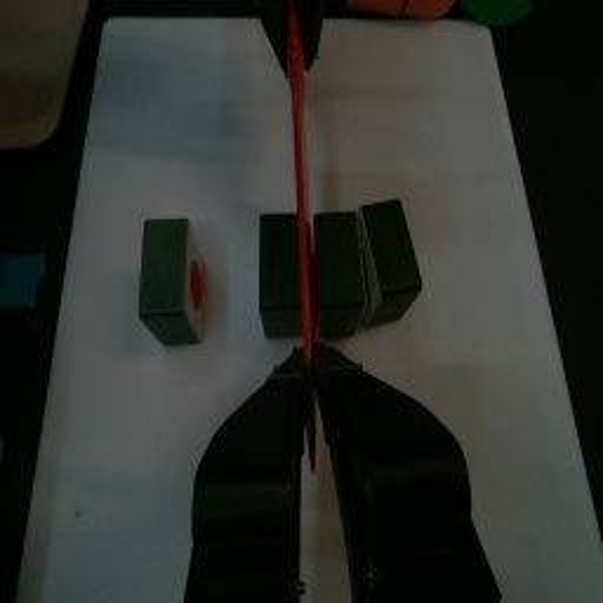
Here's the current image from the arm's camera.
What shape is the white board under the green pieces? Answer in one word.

Rectangular

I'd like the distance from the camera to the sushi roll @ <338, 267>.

16.2 cm.

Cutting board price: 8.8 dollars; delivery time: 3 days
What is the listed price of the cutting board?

The cutting board is listed at 8.8 dollars.

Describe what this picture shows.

A black gripper holds a red blade between dark green block-like pieces, which look like toy sushi, on a white board.

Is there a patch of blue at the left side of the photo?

Yes, there is.

